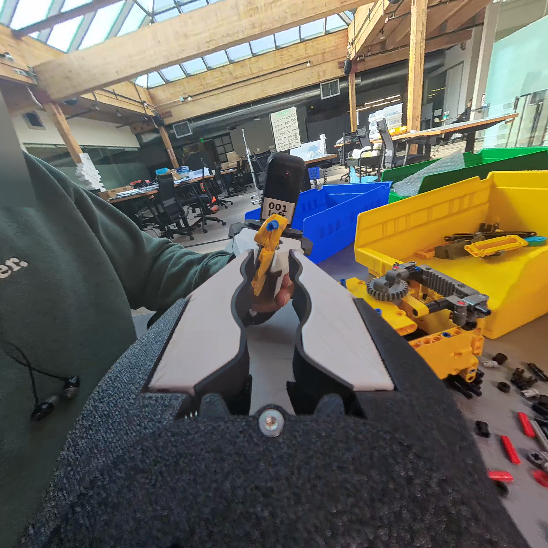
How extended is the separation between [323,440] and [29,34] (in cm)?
725.6

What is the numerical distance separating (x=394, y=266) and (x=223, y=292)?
181 millimetres

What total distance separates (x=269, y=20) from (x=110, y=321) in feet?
18.602

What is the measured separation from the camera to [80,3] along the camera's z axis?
12.913 ft

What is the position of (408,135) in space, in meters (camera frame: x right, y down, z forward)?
(1.840, -1.906, 3.156)

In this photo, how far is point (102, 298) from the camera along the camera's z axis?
0.906 feet

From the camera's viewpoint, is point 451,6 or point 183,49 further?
point 451,6

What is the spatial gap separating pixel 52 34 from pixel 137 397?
7377mm

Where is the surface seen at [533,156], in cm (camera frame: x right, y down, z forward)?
(53.7, -24.3, 47.5)

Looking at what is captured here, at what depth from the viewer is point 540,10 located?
3389 mm

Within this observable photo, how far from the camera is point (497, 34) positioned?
3949 mm

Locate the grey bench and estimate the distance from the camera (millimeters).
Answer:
(504, 350), 220 millimeters

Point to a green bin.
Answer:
[504, 160]

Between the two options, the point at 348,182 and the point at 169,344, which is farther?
the point at 348,182

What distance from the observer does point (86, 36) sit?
4.546 meters

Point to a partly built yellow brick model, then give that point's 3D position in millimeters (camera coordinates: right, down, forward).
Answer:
(421, 314), at (101, 28, 157)

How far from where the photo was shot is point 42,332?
0.697 feet

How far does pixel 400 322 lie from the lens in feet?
0.491

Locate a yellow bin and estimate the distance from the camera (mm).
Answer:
[444,207], 399 mm

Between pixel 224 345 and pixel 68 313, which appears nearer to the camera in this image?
pixel 224 345

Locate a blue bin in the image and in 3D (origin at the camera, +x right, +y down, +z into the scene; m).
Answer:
(341,213), at (0.132, -0.118, 0.451)

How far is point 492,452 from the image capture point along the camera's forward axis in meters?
0.157
